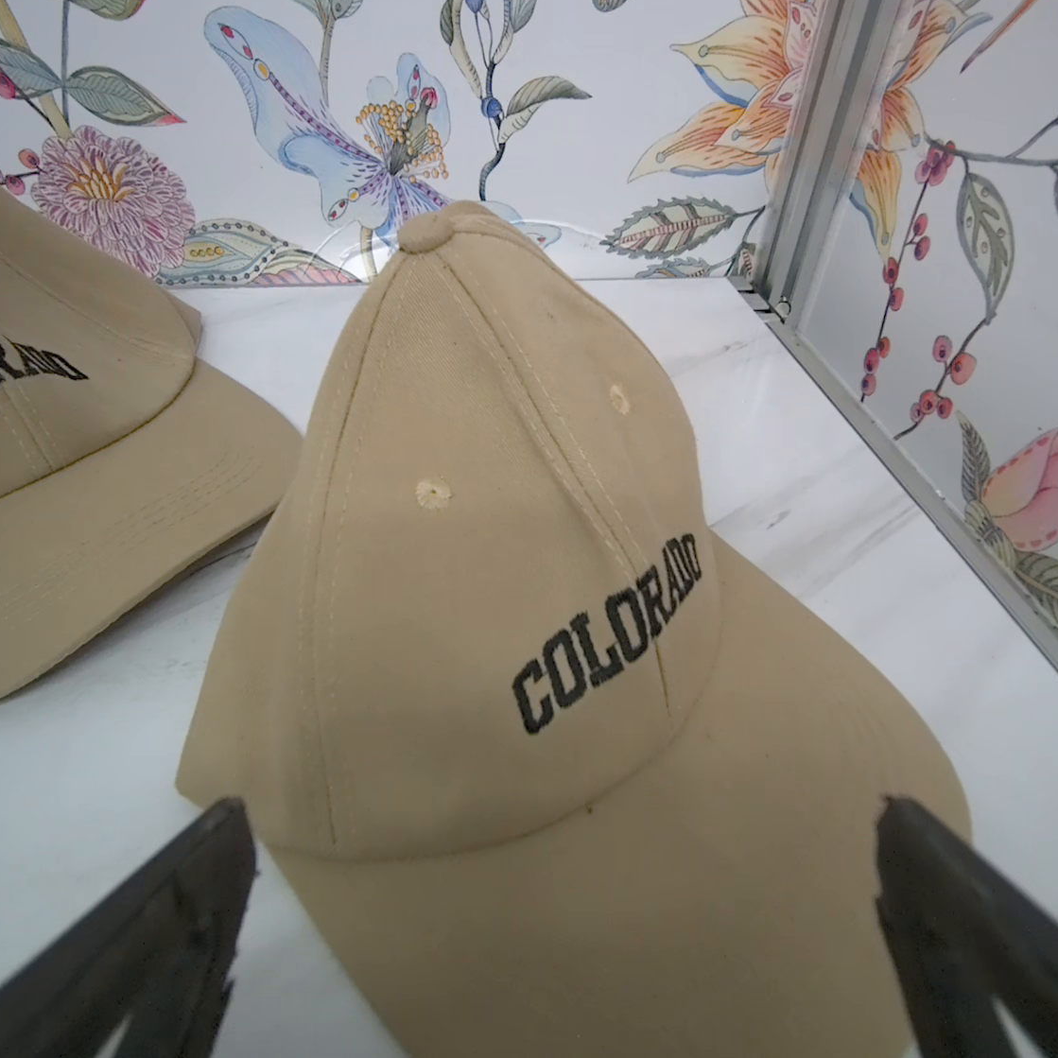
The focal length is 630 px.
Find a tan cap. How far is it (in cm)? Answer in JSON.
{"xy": [561, 754], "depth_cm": 16.1}
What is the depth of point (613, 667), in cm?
16.4
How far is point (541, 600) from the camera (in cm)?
16.3
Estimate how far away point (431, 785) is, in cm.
16.0
